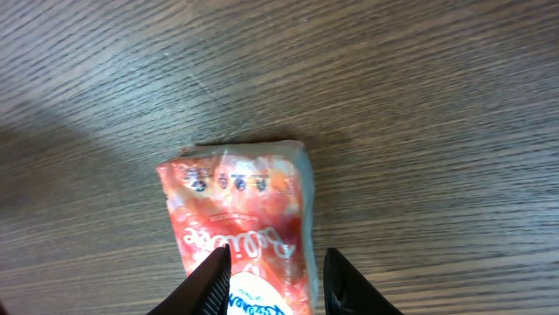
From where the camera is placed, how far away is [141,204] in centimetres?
14.4

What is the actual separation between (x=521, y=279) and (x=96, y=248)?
0.677 feet

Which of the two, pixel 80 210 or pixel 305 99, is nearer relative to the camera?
pixel 305 99

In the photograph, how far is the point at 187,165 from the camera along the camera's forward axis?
100mm

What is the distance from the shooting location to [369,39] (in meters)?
0.10

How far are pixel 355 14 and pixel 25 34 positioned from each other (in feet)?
0.48

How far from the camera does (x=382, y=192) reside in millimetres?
112

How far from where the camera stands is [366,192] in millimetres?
114

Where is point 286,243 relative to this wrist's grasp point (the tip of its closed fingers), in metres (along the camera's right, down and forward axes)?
(0.004, -0.005, 0.003)

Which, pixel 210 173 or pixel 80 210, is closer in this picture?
pixel 210 173

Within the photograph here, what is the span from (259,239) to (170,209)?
1.41 inches

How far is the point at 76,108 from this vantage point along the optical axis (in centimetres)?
13.6

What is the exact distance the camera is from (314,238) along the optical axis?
12.6cm

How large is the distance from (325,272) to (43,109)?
0.508 ft

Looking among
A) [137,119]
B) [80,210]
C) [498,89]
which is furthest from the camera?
[80,210]

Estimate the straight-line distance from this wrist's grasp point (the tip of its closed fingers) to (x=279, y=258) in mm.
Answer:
6

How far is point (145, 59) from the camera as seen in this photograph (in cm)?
12.0

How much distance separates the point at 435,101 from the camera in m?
0.10

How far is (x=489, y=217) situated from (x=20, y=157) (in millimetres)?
228

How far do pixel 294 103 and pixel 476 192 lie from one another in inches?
2.97

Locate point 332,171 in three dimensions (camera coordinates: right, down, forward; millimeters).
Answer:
(22, 6, 115)

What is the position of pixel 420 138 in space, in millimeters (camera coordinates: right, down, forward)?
(52, -7, 103)

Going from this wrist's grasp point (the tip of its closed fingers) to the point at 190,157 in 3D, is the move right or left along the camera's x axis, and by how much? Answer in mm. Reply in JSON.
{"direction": "left", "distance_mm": 31}

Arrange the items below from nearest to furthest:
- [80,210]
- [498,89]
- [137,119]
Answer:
[498,89]
[137,119]
[80,210]

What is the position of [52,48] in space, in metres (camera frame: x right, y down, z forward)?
(-0.103, -0.050, 0.129)

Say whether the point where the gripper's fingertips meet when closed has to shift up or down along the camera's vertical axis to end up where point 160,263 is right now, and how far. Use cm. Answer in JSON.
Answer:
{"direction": "down", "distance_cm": 2.3}
